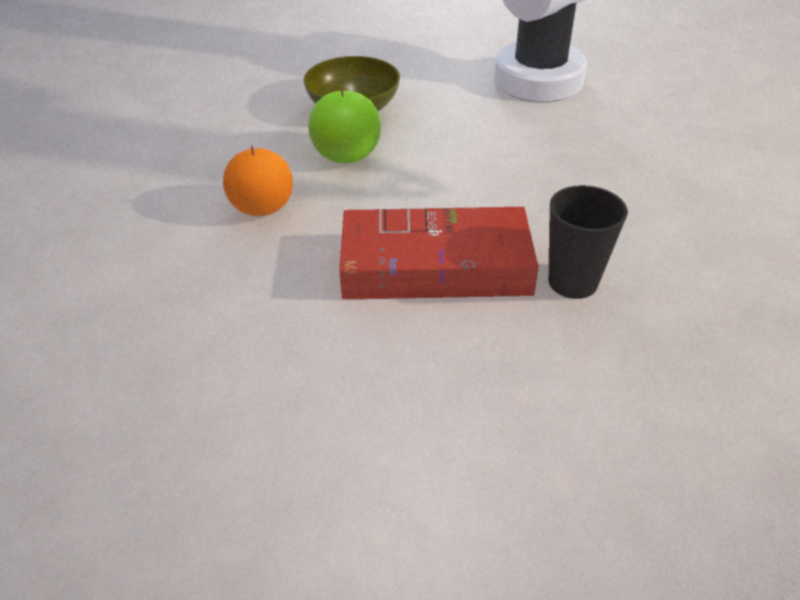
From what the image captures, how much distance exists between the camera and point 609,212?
646mm

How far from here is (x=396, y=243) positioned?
26.48 inches

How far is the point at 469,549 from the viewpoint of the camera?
1.617ft

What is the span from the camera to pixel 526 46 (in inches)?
36.02

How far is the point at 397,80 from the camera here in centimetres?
89.4

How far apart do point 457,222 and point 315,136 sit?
210mm

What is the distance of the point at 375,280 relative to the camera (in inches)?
25.79

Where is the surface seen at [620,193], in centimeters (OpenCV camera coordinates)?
(24.0, -11.6, 78.7)

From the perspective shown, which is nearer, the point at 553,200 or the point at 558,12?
the point at 553,200

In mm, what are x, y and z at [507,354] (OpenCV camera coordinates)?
(92, 47, 620)

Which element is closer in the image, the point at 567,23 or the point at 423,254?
the point at 423,254

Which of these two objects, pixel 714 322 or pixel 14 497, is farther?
pixel 714 322

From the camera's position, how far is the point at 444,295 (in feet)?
2.196

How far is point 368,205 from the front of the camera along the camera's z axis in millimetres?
777

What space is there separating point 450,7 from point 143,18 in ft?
1.596

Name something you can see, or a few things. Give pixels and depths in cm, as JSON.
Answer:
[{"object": "cup", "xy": [582, 246], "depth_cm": 61.6}, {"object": "box", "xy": [437, 253], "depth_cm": 66.2}]

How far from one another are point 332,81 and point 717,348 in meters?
0.585

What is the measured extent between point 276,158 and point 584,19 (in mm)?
630
